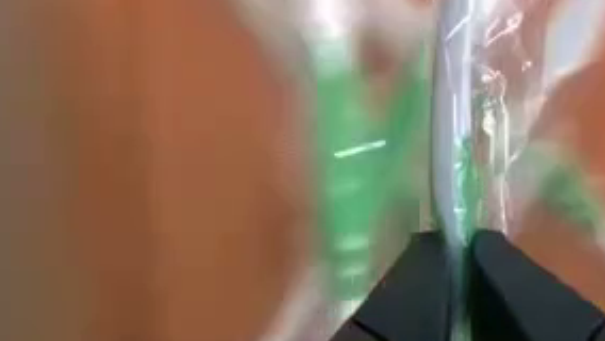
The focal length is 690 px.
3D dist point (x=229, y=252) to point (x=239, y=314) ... 0.6 in
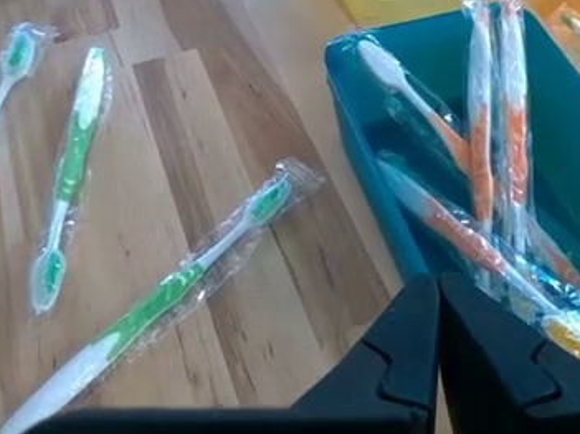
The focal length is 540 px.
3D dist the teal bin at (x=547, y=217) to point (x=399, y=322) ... 9.3 in
